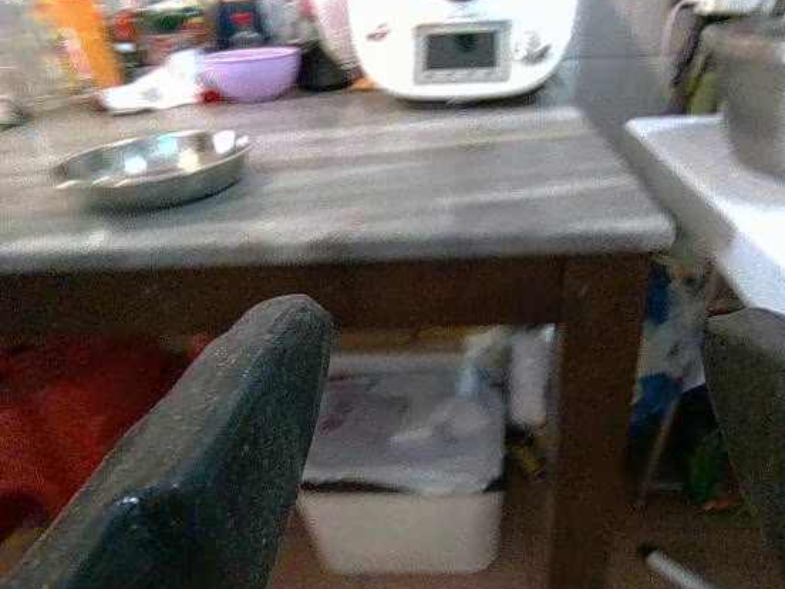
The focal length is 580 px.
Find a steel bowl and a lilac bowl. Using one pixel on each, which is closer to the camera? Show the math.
Steel bowl: at (100, 171), depth ≈ 49.2 cm
Lilac bowl: at (248, 76), depth ≈ 80.7 cm
Compare the depths: 49.2 < 80.7
Closer: steel bowl
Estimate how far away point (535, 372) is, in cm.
93.2
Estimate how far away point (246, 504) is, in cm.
6.8
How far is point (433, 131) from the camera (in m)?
0.630
